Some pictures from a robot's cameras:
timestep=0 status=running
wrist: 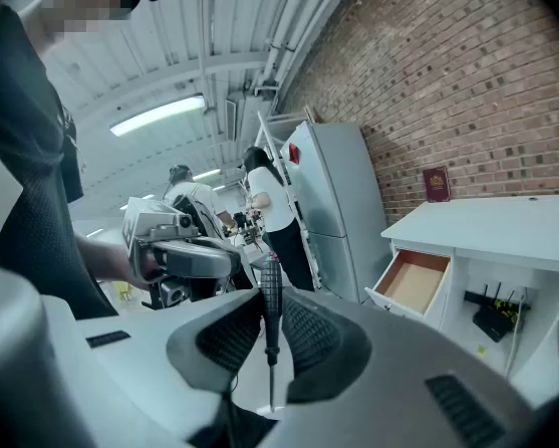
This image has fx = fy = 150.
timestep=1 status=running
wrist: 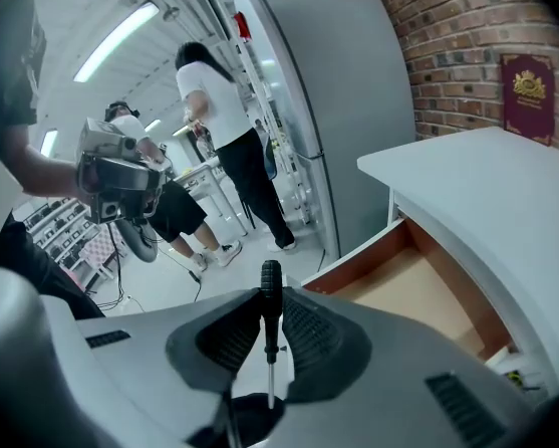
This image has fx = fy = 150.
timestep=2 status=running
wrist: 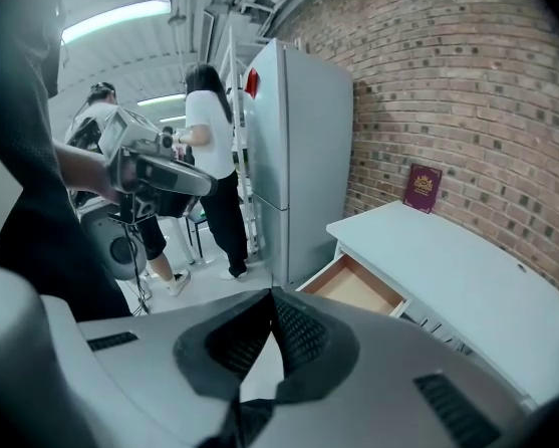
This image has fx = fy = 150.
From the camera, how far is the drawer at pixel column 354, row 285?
Approximately 1.9 ft
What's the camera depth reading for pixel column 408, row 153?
Approximately 2.1 ft
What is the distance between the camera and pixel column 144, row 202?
Approximately 0.6 ft
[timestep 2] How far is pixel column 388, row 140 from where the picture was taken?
Approximately 2.3 ft
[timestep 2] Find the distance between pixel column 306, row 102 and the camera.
Approximately 2.0 ft
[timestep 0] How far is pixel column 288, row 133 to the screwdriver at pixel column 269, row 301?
Approximately 6.1 ft
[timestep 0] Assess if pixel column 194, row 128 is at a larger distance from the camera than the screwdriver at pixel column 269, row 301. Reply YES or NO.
YES
